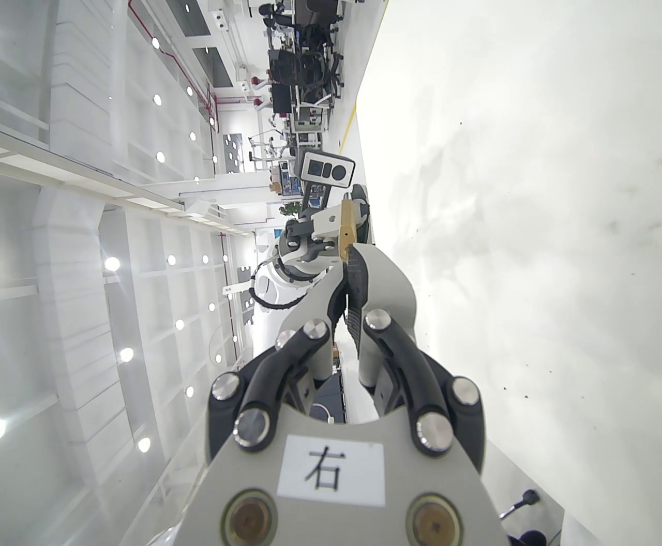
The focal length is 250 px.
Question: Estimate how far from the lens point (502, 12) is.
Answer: Depth: 163 mm.

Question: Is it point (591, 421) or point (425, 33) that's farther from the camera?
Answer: Point (425, 33) is deeper.

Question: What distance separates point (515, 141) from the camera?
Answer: I'd say 176 mm.

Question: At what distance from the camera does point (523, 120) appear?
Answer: It's about 166 mm away.

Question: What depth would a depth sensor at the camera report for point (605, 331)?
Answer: Maybe 135 mm.

